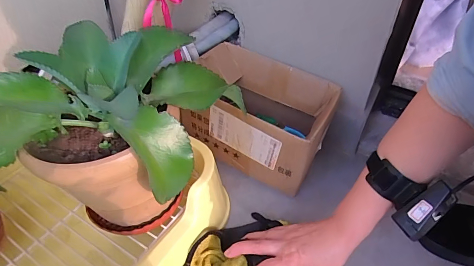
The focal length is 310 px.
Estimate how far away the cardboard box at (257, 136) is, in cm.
56.0
